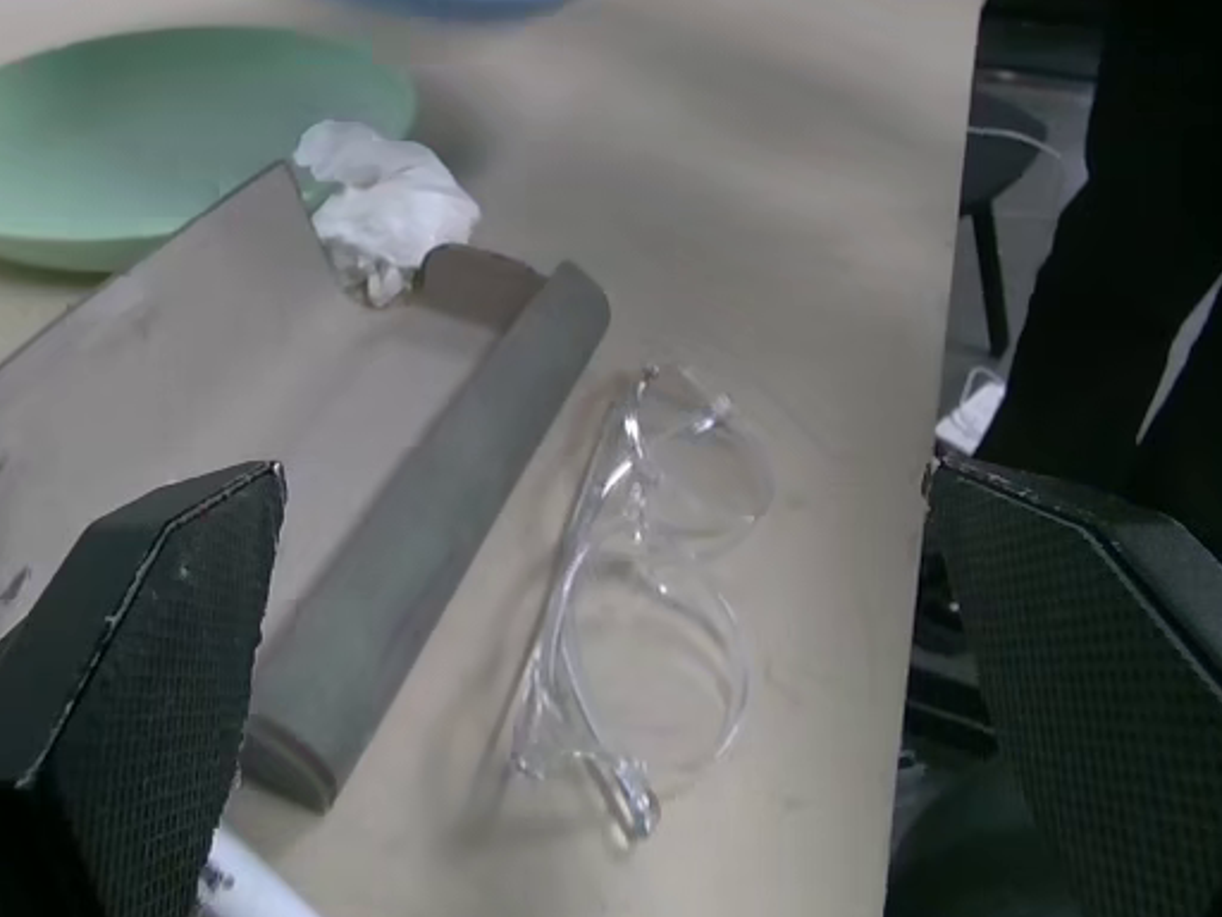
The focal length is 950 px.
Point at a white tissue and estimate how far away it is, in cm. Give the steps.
Location: (399, 206)
Opposite edges: (315, 124), (422, 258)
Size in the image = √((422 − 315)² + (258 − 124)²) = 171 px
Real size ≈ 5.6 cm
Distance from the camera = focal length × real size ÷ size in the image = 950 × 5.6 ÷ 171 = 31.1 cm
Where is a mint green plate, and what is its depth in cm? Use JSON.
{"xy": [65, 158], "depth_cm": 37.0}
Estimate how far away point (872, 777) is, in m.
0.184
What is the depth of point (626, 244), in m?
0.336
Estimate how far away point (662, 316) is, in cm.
30.3
